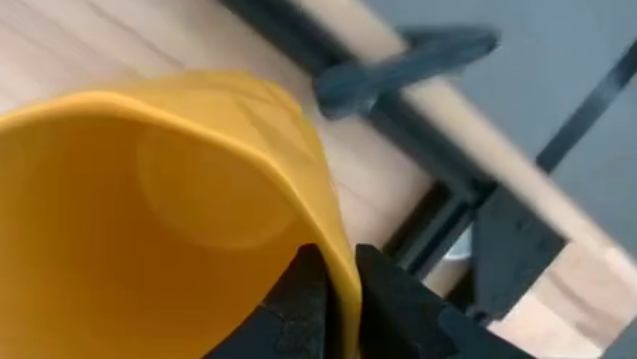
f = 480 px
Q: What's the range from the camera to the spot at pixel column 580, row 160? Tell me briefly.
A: The camera is 1207 millimetres from the spot at pixel column 580, row 160.
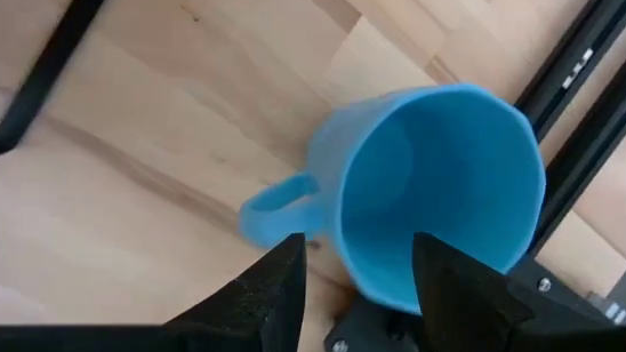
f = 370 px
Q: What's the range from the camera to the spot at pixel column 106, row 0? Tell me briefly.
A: The camera is 188 millimetres from the spot at pixel column 106, row 0.
